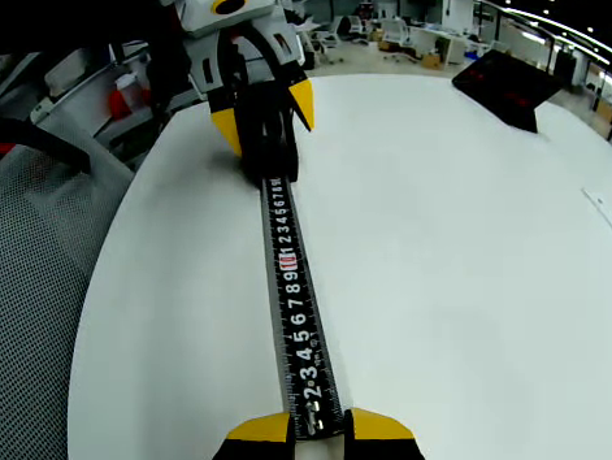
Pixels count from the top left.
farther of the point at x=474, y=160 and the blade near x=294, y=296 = The point at x=474, y=160.
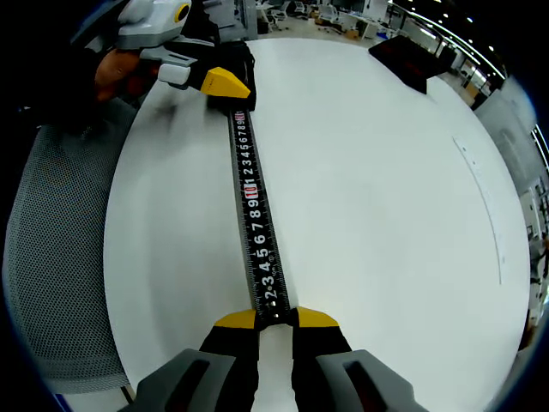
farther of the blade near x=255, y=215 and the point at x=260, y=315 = The blade near x=255, y=215.
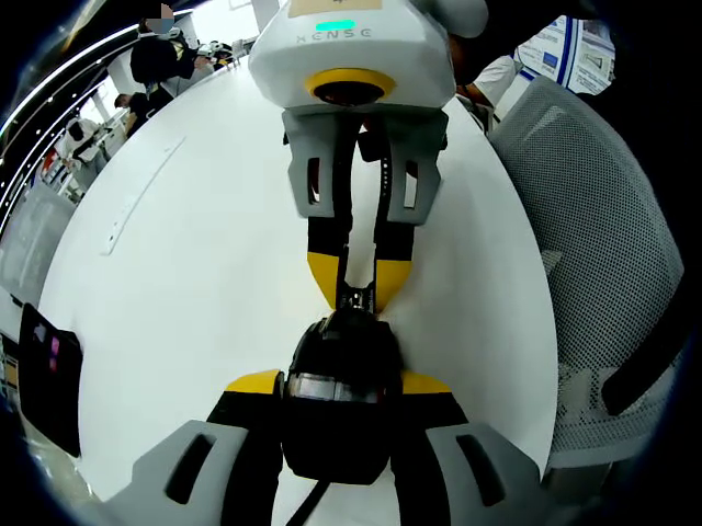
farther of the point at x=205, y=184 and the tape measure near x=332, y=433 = The point at x=205, y=184.
